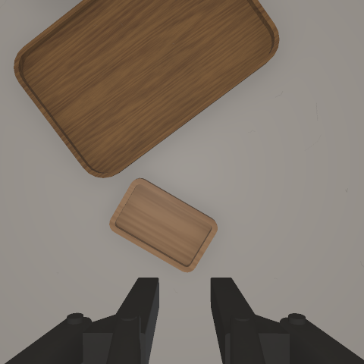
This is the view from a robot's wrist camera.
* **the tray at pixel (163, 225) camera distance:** 43.8 cm.
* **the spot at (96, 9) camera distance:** 41.8 cm.
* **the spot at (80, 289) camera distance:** 44.7 cm.
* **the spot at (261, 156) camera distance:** 43.6 cm.
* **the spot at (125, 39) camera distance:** 42.1 cm.
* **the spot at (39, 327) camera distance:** 45.0 cm.
